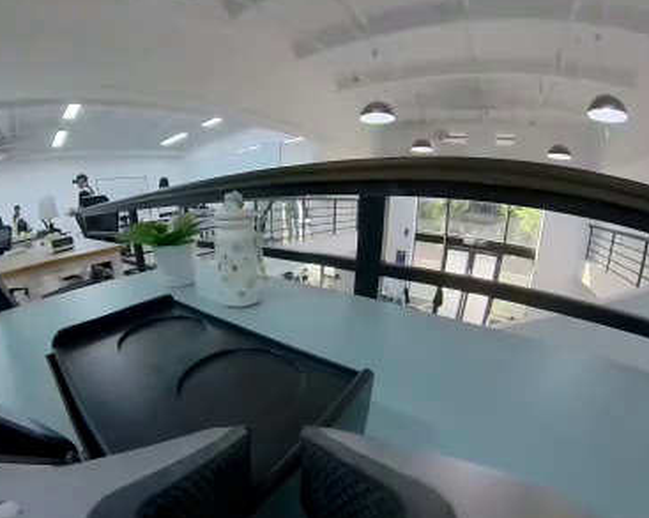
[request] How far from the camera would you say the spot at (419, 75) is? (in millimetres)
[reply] 4508 millimetres
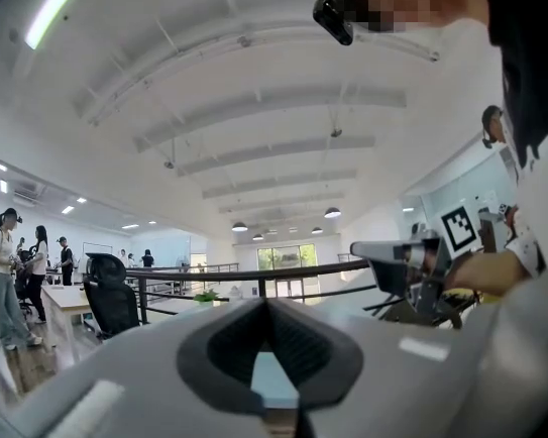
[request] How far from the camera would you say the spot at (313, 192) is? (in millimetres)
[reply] 5827 millimetres
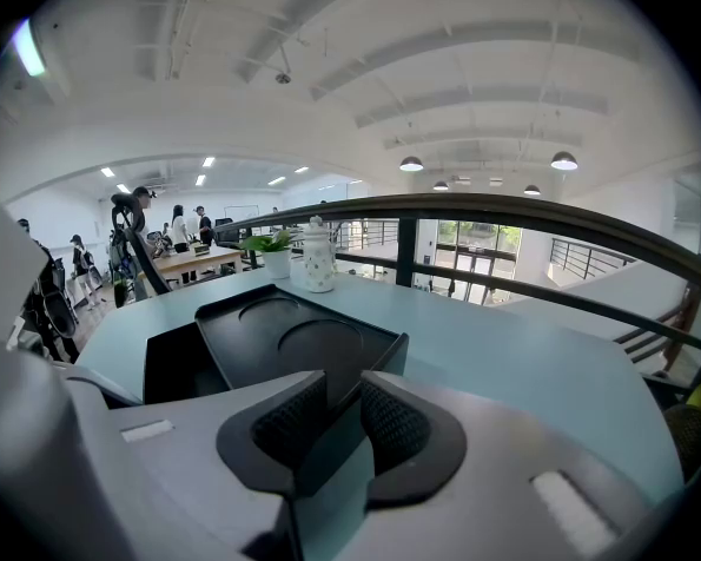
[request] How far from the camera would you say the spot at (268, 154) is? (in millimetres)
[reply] 2634 millimetres
